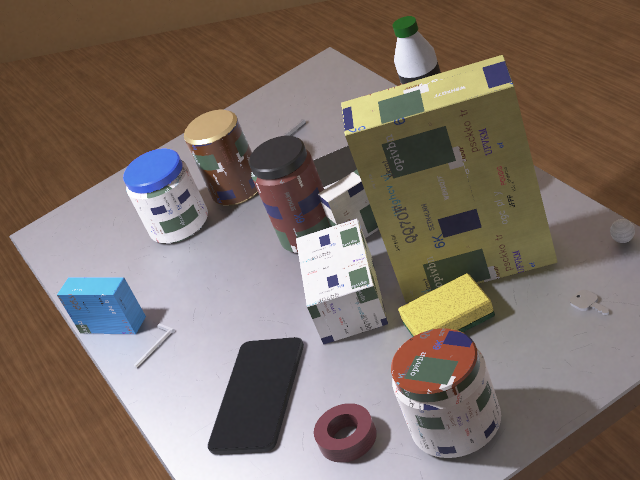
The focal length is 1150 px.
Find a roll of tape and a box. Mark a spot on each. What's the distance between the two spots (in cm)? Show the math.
Roll of tape: at (347, 444), depth ≈ 112.5 cm
Box: at (450, 177), depth ≈ 118.1 cm
Offset across the image ≈ 28.4 cm
Depth offset = 118.1 − 112.5 = 5.6 cm
Total distance = √(offset across the image² + depth offset²) = √(28.4² + 5.6²) = 28.9 cm
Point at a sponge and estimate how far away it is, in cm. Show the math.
Position in the image: (448, 307)
Edges: (409, 330), (484, 293)
Span in pixels = √((484 − 409)² + (330 − 293)²) = 84 px
Physical span ≈ 8.9 cm
Distance = focal length × physical span ÷ span in pixels = 1150 × 8.9 ÷ 84 = 121.8 cm
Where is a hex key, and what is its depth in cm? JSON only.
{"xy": [156, 344], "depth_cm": 135.6}
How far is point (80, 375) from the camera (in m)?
2.669
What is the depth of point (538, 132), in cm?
283.7
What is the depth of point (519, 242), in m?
1.237
